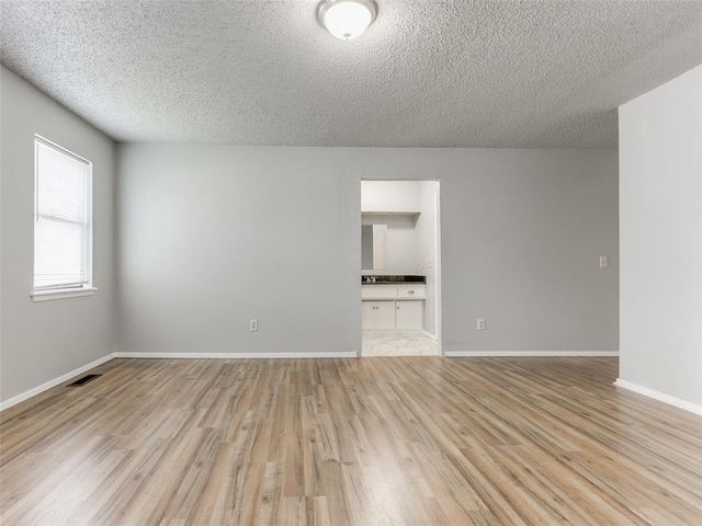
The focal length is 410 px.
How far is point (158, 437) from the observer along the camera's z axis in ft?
7.84

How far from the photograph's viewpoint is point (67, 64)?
2834 mm

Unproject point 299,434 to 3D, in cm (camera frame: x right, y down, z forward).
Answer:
(-31, 103, 244)

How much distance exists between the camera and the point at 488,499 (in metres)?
1.73

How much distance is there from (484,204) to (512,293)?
3.69 ft

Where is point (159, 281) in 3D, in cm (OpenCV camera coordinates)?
(-221, 21, 469)

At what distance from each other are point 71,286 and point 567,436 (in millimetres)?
4333

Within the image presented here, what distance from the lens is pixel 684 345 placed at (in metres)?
2.98

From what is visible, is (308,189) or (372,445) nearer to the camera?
(372,445)

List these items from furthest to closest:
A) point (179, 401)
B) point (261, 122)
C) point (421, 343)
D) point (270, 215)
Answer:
point (421, 343) → point (270, 215) → point (261, 122) → point (179, 401)

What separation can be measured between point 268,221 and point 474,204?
2.49 metres

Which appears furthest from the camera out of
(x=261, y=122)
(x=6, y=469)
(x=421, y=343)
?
(x=421, y=343)

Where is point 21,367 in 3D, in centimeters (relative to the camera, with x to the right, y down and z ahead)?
(-252, 80, 310)

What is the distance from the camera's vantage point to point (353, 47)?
262cm

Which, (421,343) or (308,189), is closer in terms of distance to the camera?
(308,189)

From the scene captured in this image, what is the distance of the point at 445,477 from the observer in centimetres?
192

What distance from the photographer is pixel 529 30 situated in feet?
7.95

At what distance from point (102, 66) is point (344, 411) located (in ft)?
9.76

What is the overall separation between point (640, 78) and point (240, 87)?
10.0ft

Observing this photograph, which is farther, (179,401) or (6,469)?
(179,401)

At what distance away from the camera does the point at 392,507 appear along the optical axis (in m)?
1.67

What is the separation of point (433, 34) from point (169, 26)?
1567mm

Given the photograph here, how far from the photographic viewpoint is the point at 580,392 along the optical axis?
3332mm
